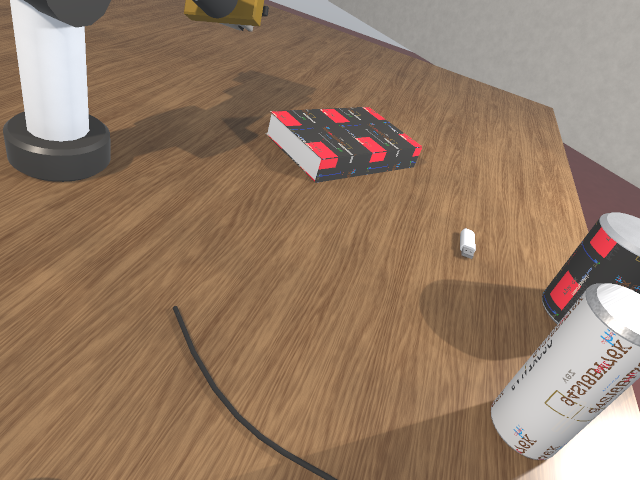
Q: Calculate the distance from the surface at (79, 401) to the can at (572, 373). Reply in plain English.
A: Estimated: 30.6 centimetres.
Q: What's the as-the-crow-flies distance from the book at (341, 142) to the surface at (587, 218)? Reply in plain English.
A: The distance is about 245.7 centimetres.
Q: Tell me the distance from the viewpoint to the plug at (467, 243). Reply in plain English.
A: 53.0 centimetres or so.
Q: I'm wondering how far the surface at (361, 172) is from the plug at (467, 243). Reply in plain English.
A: It's about 16.4 centimetres.
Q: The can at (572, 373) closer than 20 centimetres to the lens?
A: No.
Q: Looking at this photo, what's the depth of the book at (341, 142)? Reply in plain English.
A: The camera is 59.7 centimetres from the book at (341, 142).
